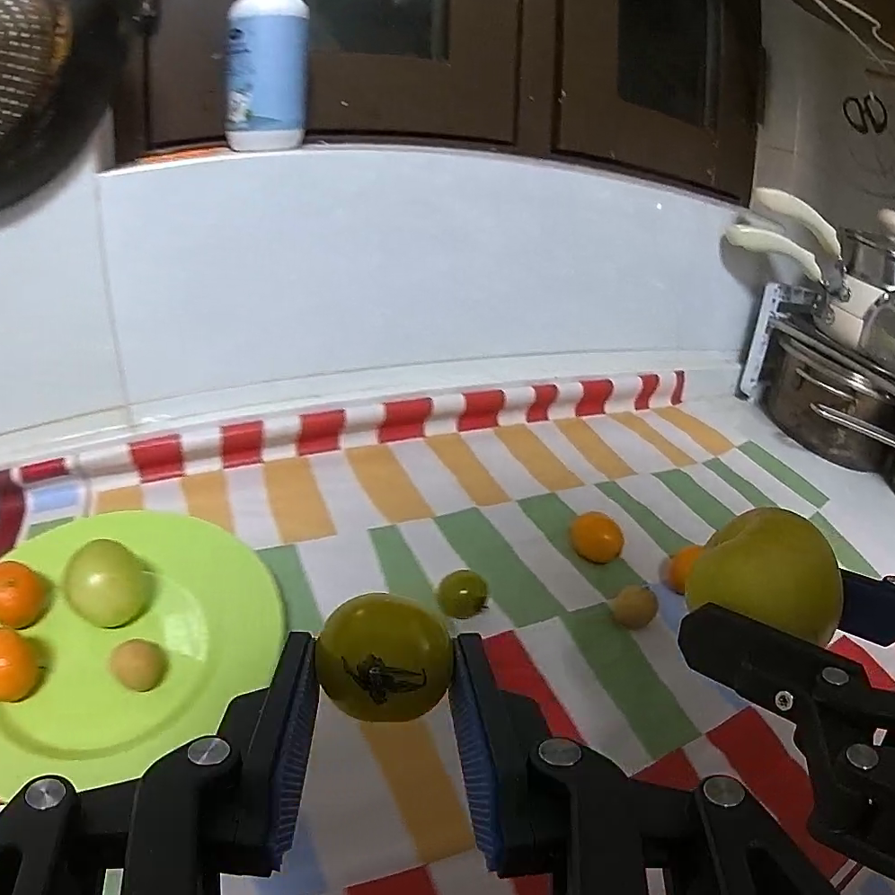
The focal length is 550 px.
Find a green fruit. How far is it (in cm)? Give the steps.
Pixel: (381, 653)
Endpoints: (384, 594), (384, 721)
Span in the image = 721 - 594 = 127 px
Real span ≈ 2.7 cm
Depth = focal length × real span / span in the image = 550 × 2.7 / 127 = 11.7 cm
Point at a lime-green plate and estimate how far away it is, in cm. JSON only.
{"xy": [217, 613], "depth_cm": 30.0}
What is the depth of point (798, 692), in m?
0.091
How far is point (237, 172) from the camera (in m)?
0.332
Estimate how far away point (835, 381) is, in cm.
45.5
